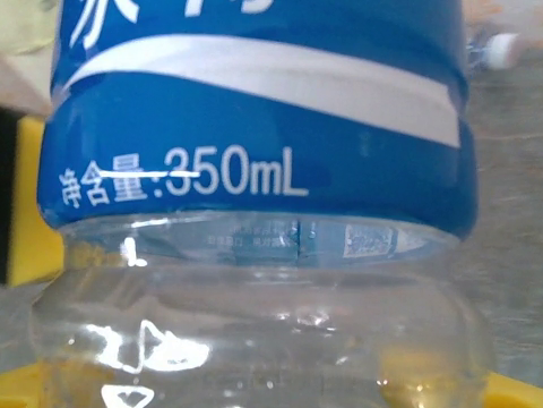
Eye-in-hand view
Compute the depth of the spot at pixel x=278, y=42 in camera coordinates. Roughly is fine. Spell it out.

Seven centimetres.

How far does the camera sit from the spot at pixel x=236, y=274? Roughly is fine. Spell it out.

Seven centimetres.

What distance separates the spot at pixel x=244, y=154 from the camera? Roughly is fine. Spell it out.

Six centimetres.

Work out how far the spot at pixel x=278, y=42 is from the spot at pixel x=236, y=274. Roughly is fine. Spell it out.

Four centimetres.

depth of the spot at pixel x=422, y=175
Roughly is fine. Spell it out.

Seven centimetres.

